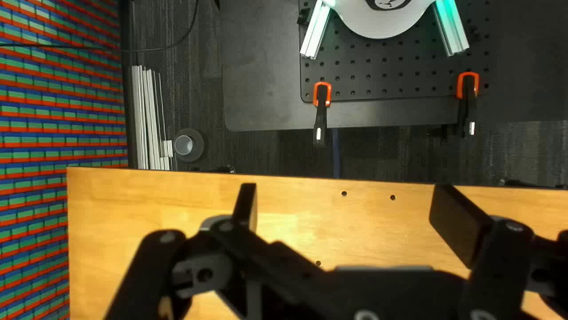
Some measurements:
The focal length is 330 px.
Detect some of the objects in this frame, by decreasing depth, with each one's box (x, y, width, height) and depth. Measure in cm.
gray tape roll: [174, 128, 31, 35]; 141.9 cm
black table: [221, 0, 347, 131]; 59.5 cm
orange and black clamp: [313, 82, 18, 65]; 56.3 cm
black perforated board: [300, 0, 192, 102]; 53.3 cm
orange and black clamp: [454, 72, 26, 65]; 50.8 cm

